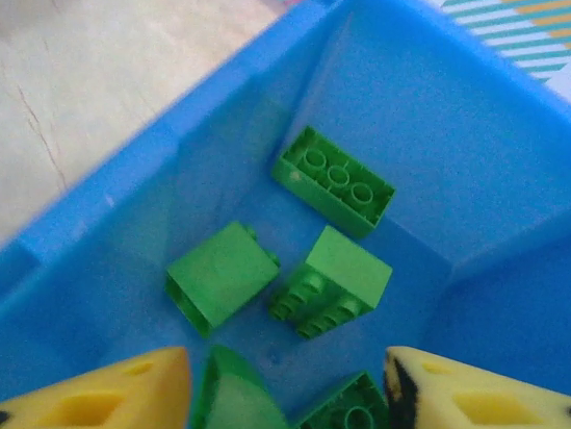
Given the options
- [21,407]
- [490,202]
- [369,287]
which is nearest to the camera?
[21,407]

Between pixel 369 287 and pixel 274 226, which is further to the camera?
pixel 274 226

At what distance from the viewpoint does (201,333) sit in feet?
0.596

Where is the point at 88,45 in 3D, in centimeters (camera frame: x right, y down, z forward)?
(-12.0, -10.3, 24.5)

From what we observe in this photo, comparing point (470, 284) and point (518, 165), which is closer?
point (518, 165)

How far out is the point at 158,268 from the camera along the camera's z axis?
6.22 inches

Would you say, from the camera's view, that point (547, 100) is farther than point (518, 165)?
No

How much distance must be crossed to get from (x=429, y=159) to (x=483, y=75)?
2.00 inches

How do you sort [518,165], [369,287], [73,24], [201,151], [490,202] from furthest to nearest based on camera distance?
[73,24]
[490,202]
[518,165]
[369,287]
[201,151]

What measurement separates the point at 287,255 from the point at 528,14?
0.215 metres

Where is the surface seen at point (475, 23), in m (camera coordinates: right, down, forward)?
(0.129, -0.129, 0.276)

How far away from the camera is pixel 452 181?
0.209 meters

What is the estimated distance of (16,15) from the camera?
0.783 feet

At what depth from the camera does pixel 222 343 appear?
191 millimetres

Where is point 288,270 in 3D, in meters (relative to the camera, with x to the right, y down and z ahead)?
(0.002, 0.029, 0.216)

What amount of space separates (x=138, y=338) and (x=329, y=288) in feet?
0.297

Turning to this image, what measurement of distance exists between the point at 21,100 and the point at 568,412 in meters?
0.258

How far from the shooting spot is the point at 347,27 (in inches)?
7.14

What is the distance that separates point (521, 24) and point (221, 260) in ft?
0.803

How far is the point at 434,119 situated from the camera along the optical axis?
0.630 feet

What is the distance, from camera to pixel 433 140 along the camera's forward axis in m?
0.200

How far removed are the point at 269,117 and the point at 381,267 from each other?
0.075 metres

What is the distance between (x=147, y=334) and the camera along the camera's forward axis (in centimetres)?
18.3
